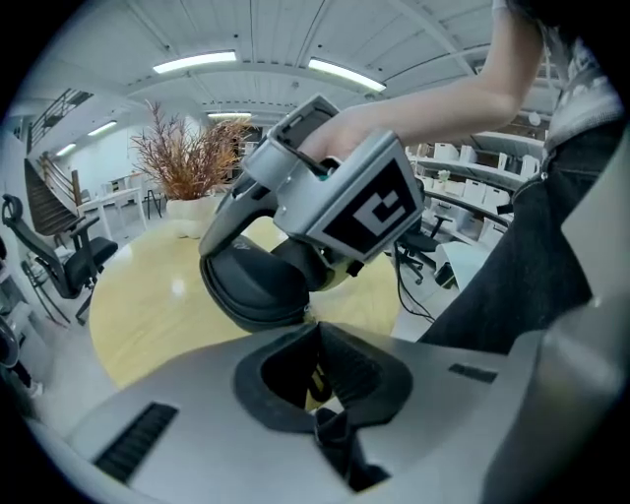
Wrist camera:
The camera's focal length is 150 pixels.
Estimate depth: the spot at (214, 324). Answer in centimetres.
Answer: 11.8 centimetres
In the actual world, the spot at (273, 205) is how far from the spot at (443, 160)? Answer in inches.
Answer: 93.4 inches
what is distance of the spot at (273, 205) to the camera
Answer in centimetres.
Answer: 12.2 centimetres
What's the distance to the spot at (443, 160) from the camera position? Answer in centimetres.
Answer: 137.9 centimetres
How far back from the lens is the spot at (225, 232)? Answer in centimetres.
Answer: 12.5 centimetres
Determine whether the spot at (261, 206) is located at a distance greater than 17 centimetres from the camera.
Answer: No
